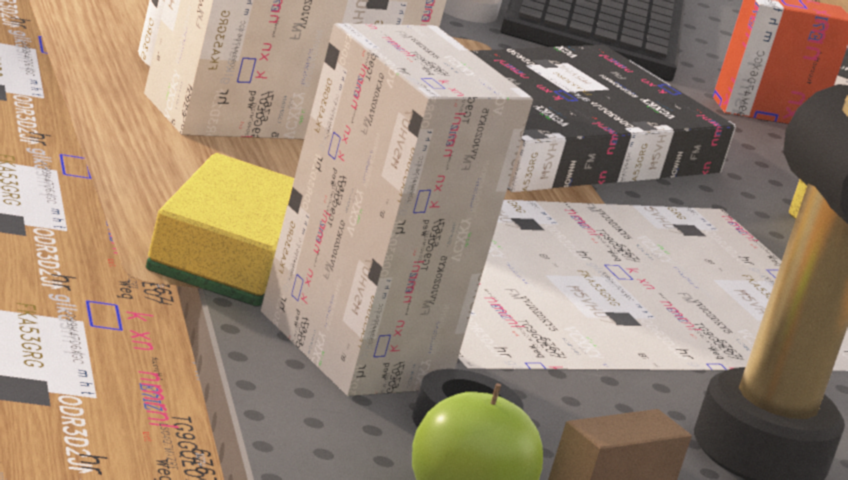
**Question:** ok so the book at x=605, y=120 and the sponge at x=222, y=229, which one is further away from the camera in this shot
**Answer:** The book.

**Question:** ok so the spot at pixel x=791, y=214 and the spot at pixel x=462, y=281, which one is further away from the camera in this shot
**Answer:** The spot at pixel x=791, y=214.

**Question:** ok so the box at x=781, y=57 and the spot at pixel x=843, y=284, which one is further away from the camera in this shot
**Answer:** The box at x=781, y=57.

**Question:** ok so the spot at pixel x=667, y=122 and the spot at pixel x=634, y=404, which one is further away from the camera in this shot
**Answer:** The spot at pixel x=667, y=122.

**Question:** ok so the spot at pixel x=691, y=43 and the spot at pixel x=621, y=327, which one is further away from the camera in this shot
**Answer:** The spot at pixel x=691, y=43.

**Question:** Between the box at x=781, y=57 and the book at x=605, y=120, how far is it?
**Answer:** 0.23 meters.

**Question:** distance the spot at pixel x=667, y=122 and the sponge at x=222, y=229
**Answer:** 0.43 meters.

